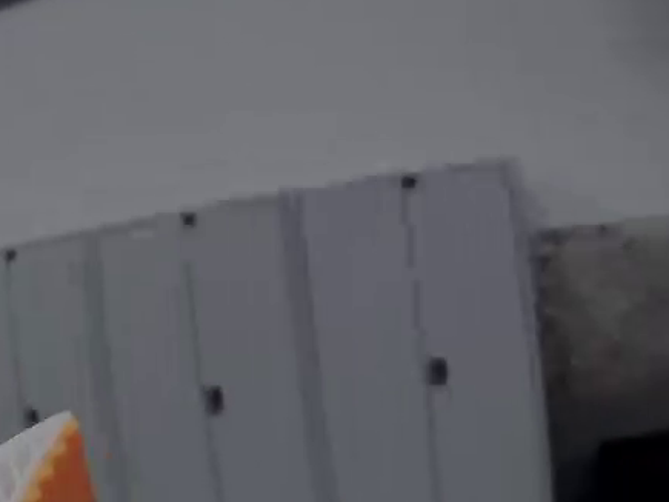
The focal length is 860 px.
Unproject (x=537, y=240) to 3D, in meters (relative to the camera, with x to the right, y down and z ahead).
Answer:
(0.968, -0.053, 4.001)

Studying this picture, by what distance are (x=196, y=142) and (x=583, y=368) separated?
222.6 centimetres

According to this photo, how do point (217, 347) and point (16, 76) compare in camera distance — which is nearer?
point (217, 347)

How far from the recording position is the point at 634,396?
12.704 ft

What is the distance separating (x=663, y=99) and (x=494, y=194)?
1.15 metres

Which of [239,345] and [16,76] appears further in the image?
[16,76]

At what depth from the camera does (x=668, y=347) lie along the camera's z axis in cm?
385.4

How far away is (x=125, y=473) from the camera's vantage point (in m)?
3.81

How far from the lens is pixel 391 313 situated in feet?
11.88

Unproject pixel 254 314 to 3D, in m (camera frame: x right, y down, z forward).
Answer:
(-0.352, 0.278, 3.731)

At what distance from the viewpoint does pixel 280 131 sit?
419.1 centimetres

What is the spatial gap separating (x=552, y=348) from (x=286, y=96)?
5.908ft

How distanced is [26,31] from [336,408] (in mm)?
2828

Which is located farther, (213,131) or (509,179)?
(213,131)

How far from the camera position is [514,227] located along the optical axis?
353.5cm

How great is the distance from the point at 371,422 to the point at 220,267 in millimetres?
953

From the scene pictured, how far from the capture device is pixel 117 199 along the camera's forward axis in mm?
4298

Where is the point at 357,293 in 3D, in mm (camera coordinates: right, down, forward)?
(99, 181, 3652)

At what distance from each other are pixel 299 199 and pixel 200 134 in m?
0.84

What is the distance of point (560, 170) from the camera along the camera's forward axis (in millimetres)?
3983

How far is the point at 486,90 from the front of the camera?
13.309 feet
